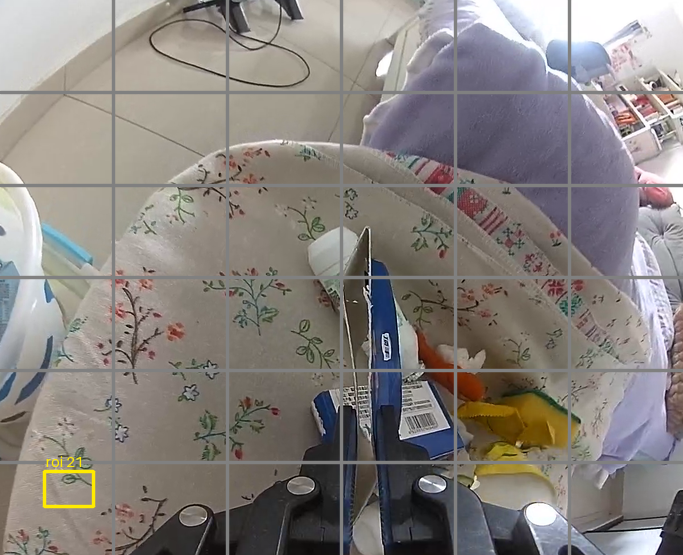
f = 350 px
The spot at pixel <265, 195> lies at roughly 0.237 m from the camera.
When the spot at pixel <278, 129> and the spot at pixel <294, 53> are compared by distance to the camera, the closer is the spot at pixel <278, 129>.
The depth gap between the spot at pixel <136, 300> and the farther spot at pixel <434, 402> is 0.045 m.
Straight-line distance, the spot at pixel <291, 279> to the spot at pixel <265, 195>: 0.063 m.
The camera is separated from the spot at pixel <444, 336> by 0.278 m.
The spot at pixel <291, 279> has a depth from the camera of 0.231 m.
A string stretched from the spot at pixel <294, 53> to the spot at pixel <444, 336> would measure 0.960 m.
